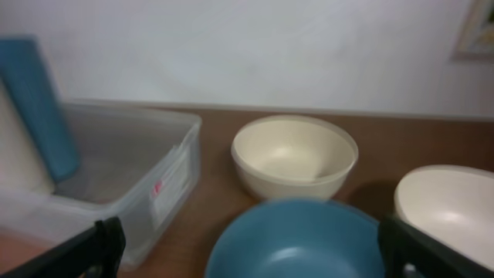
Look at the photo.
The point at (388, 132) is 0 millimeters above the work surface.
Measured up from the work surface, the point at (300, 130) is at 49 millimeters.
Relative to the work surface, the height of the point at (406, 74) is 92 millimeters.
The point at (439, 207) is 22 millimeters above the work surface.
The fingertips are 174 millimeters off the work surface.
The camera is 252 millimeters above the work surface.
